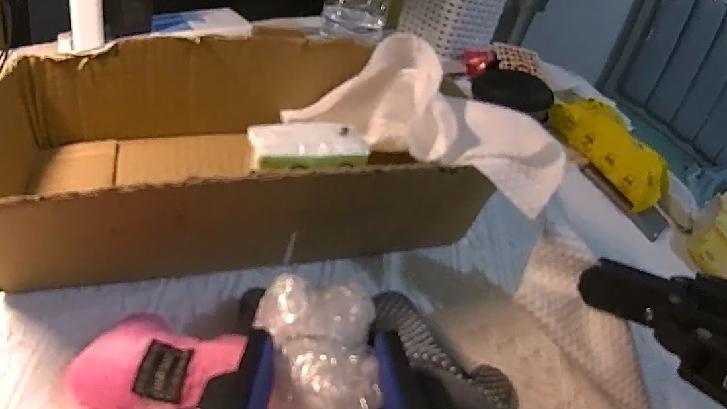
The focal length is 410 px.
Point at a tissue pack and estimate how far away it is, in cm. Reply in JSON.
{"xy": [308, 146], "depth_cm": 15.9}
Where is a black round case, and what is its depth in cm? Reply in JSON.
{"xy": [513, 89], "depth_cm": 33.9}
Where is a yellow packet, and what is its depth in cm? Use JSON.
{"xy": [614, 150], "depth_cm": 31.8}
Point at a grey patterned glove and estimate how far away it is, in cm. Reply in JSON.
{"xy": [433, 352], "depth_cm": 14.2}
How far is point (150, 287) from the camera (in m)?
0.179
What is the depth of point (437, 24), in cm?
42.4
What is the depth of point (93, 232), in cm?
13.9
